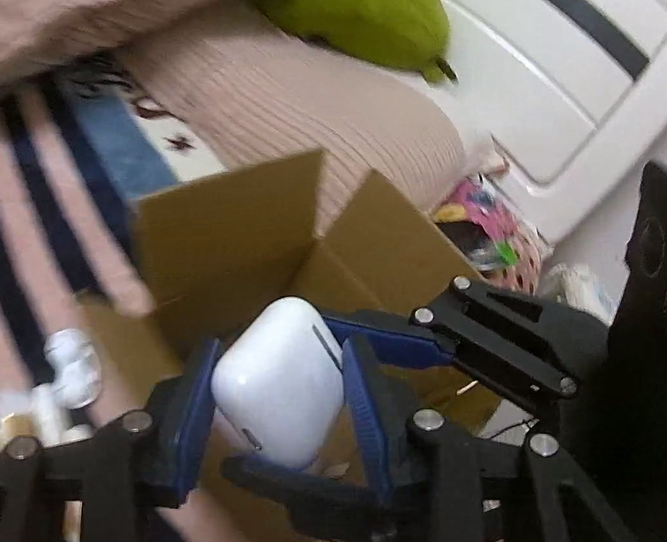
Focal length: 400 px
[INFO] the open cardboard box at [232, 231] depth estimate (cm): 21.7
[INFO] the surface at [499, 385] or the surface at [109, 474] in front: surface at [109, 474]
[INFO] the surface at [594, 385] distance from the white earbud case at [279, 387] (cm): 10.4
